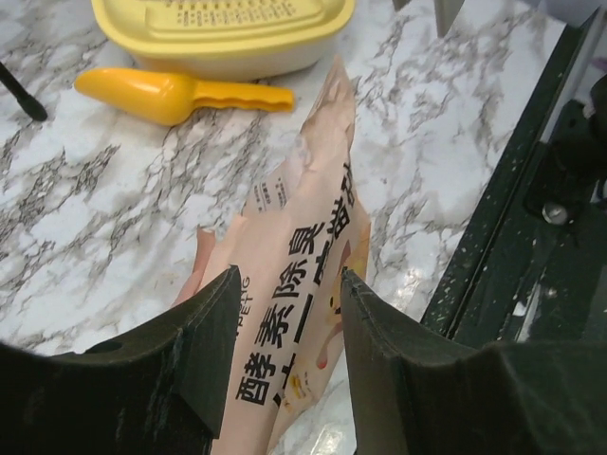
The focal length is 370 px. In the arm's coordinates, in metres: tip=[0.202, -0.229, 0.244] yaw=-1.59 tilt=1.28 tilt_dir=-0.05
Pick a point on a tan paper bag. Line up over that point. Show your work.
Tan paper bag: pixel (302, 227)
Where the gripper would land: (284, 304)
Offset right in the picture ≈ 0.010 m
Offset up in the picture ≈ 0.049 m
Picture right, in the arm's axes = (cos(yaw), sin(yaw)) = (cos(-1.59), sin(-1.59)) = (-0.019, -1.000)
Picture up, in the arm's axes = (-sin(yaw), cos(yaw)) = (1.000, -0.019)
Move = offset right × picture right + offset up × picture up = 0.010 × (-0.019, -1.000) + 0.049 × (1.000, -0.019) = (0.049, -0.011) m
Target = tip + move = (0.202, -0.229) + (0.049, -0.011) = (0.251, -0.240) m
Distance to move = √(0.049² + (-0.011)²) = 0.050 m
Lined up before moving (within 0.02 m)? 0.050 ≥ 0.02, so no
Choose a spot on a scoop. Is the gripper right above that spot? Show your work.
Scoop: pixel (163, 99)
Where the gripper would land: (284, 304)
Offset right in the picture ≈ -0.124 m
Offset up in the picture ≈ 0.236 m
Picture right, in the arm's axes = (cos(yaw), sin(yaw)) = (cos(-1.59), sin(-1.59)) = (-0.019, -1.000)
Picture up, in the arm's axes = (-sin(yaw), cos(yaw)) = (1.000, -0.019)
Move = offset right × picture right + offset up × picture up = -0.124 × (-0.019, -1.000) + 0.236 × (1.000, -0.019) = (0.238, 0.120) m
Target = tip + move = (0.202, -0.229) + (0.238, 0.120) = (0.440, -0.109) m
Distance to move = √(0.238² + 0.120²) = 0.267 m
Lined up (within 0.02 m)? 0.267 ≥ 0.02, so no
